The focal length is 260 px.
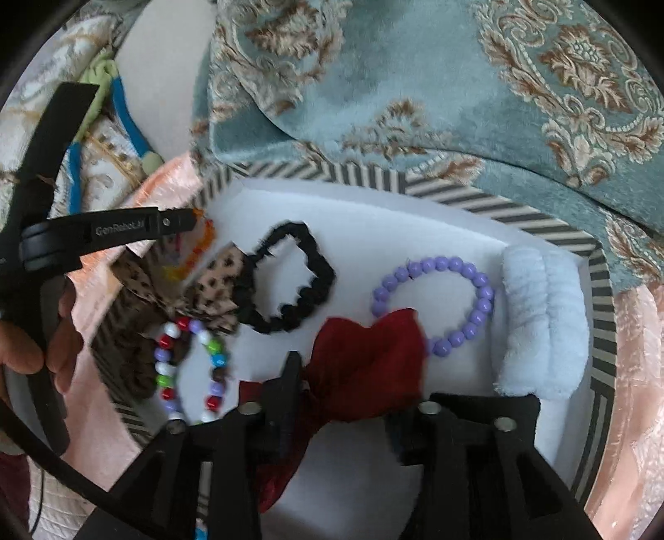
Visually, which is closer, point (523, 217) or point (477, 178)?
point (523, 217)

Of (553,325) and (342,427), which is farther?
(342,427)

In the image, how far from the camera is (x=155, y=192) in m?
0.324

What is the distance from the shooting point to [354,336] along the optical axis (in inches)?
4.73

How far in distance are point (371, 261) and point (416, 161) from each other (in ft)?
0.331

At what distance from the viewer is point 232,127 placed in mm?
251

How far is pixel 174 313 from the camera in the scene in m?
0.155

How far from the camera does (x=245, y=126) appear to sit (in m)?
0.254

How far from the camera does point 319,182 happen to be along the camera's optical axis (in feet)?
0.647

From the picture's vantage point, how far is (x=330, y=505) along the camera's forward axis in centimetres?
9.5

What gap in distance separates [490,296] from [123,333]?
25.0 centimetres

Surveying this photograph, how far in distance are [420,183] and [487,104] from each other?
106mm

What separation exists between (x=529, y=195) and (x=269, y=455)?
9.15 inches

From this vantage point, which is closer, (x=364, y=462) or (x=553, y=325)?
(x=553, y=325)

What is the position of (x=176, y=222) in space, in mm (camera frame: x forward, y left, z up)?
(160, 118, 54)

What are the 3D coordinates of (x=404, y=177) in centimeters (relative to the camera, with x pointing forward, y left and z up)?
(15.8, -4.8, 8.0)

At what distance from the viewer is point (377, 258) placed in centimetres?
16.5
